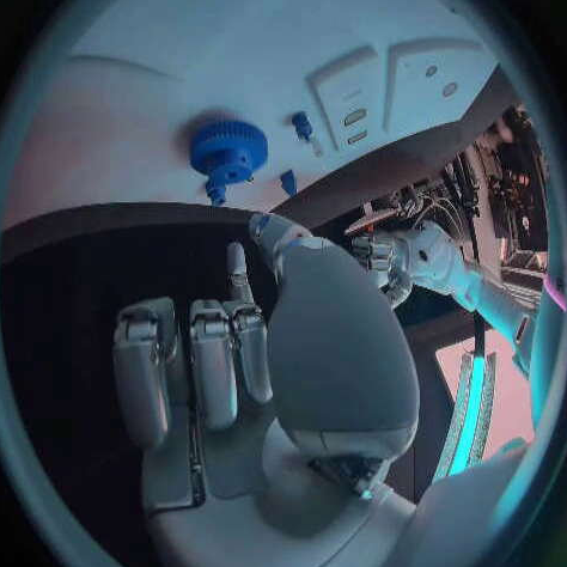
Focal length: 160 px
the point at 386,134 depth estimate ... 6 inches
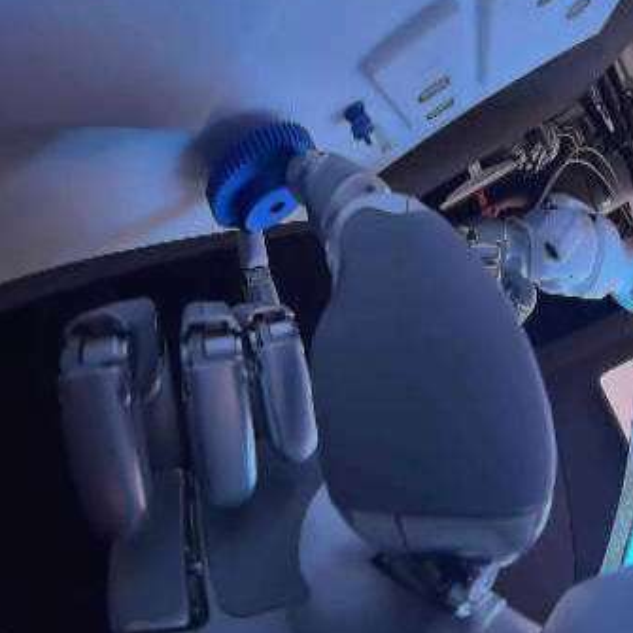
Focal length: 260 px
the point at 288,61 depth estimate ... 3 inches
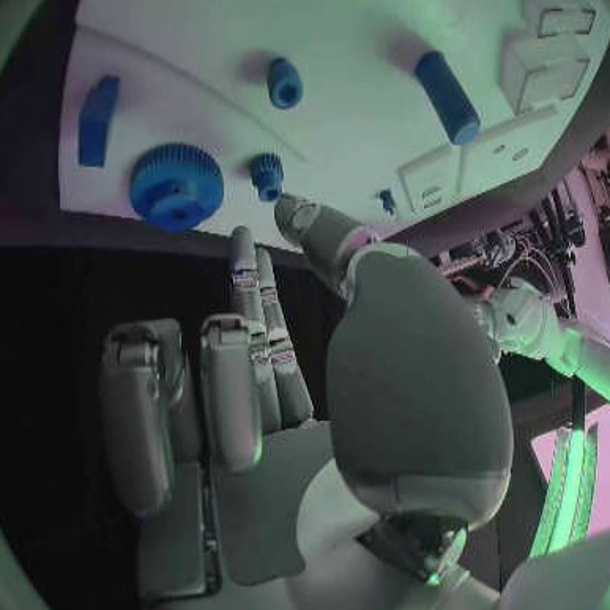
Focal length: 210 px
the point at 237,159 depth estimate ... 5 inches
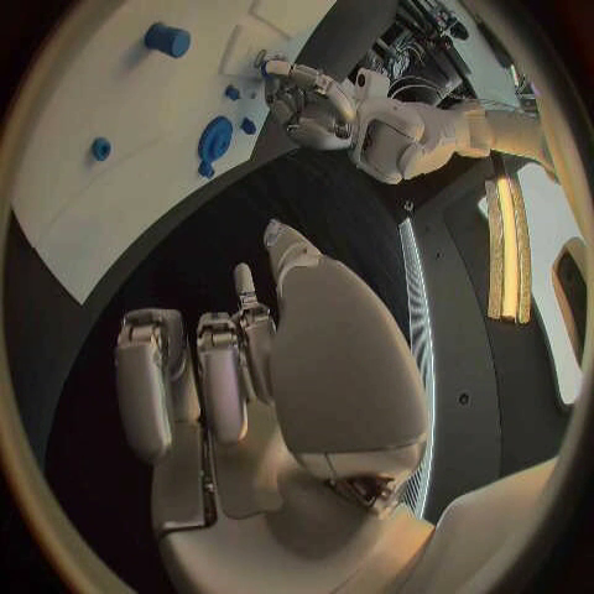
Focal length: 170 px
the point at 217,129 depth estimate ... 7 inches
